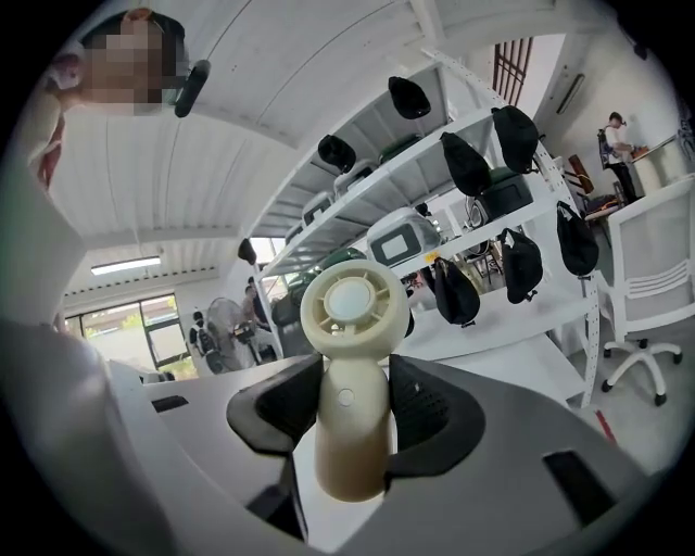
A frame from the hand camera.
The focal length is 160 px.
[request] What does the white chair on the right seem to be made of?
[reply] Plastic
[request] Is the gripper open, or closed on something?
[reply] Closed on something
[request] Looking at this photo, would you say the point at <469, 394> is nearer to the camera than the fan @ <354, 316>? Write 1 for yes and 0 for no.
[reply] 1
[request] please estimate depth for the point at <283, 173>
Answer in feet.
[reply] About 6ft
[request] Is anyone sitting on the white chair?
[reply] No
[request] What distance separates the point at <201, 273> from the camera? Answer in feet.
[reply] About 11ft
